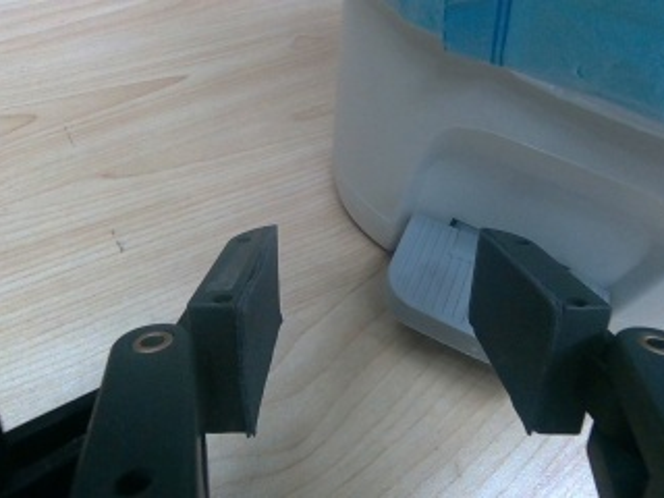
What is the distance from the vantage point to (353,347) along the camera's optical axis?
0.157m

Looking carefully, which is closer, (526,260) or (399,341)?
(526,260)

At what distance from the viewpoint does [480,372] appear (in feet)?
0.510

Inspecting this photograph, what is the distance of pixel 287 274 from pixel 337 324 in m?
0.027

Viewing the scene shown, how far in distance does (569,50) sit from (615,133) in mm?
24

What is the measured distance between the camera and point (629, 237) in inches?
4.89

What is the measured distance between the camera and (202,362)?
73 millimetres

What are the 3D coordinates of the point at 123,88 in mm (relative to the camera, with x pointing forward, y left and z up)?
(222, 103, 79)

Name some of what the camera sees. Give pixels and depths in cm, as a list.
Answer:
- grey pedal (434, 281): 14.1 cm

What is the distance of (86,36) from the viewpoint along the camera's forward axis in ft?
0.801

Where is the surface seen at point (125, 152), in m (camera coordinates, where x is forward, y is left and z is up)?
(0.198, 0.091, 0.042)

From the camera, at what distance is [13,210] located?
17.6 centimetres

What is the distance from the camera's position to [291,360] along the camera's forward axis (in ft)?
0.501

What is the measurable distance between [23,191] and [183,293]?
83 mm

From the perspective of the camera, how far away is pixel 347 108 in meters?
0.147

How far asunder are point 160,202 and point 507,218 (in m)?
0.133

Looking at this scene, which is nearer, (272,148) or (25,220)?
(25,220)

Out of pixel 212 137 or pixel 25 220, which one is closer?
pixel 25 220
